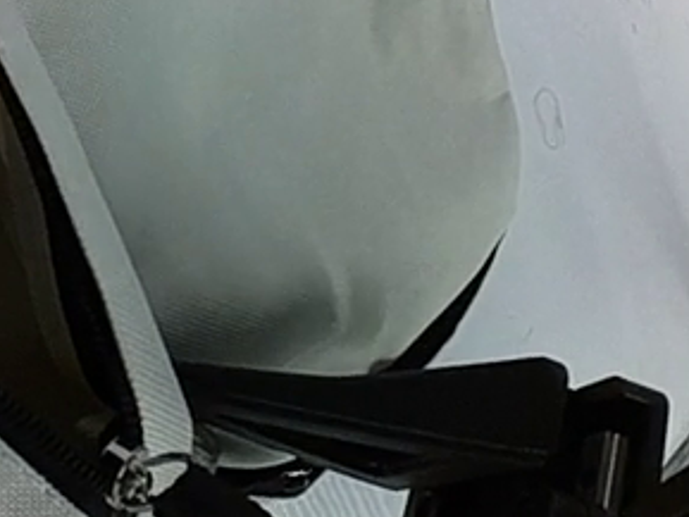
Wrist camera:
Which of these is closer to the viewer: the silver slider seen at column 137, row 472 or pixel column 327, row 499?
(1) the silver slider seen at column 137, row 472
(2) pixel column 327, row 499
1
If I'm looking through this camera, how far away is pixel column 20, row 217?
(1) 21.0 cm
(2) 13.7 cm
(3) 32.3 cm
2
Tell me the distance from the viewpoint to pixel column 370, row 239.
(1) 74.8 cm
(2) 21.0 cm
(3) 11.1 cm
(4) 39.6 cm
2
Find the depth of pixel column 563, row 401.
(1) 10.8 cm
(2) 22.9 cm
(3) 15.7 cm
3
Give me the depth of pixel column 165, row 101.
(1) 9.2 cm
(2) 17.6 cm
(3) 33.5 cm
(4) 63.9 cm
2
